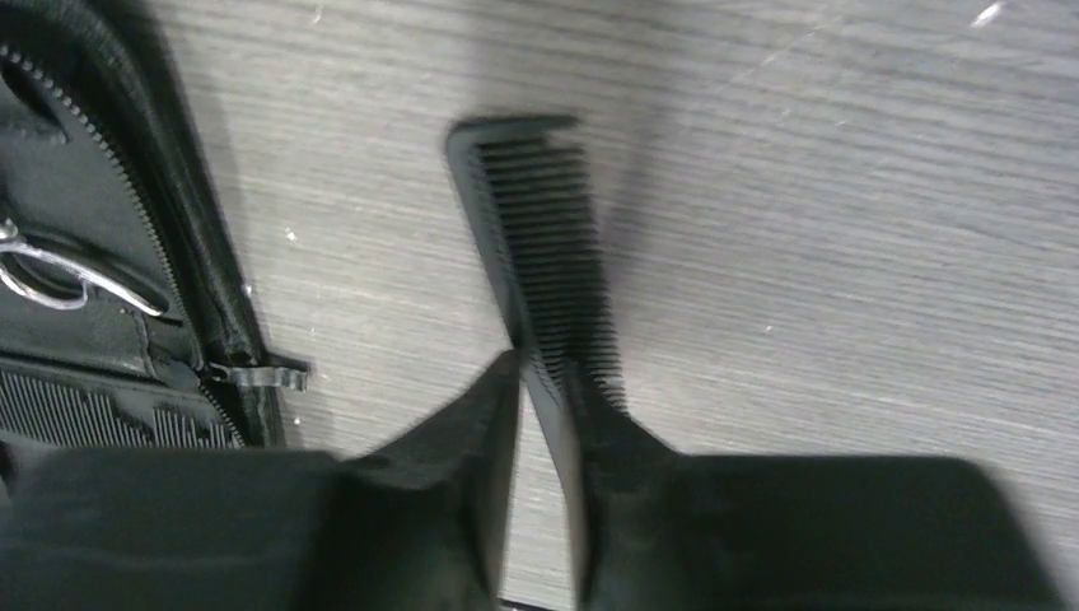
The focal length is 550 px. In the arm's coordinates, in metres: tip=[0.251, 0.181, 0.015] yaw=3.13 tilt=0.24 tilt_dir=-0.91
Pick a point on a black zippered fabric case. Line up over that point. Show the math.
Black zippered fabric case: at (144, 372)
Where the gripper would land: (534, 357)
Offset right in the picture ≈ -0.123 m
Offset up in the picture ≈ -0.016 m
Picture right, in the arm's axes = (cos(yaw), sin(yaw)) = (cos(3.13), sin(3.13)) = (-1.000, 0.012)
Picture up, in the arm's axes = (-sin(yaw), cos(yaw)) = (-0.012, -1.000)
Move = offset right * picture right + offset up * picture up = -0.123 * (-1.000, 0.012) + (-0.016) * (-0.012, -1.000) = (0.123, 0.015) m
Goal = tip + move = (0.251, 0.181) + (0.123, 0.015) = (0.374, 0.196) m
Distance to move = sqrt(0.123^2 + 0.015^2) = 0.124 m
Already lined up (within 0.02 m)? 0.124 >= 0.02, so no
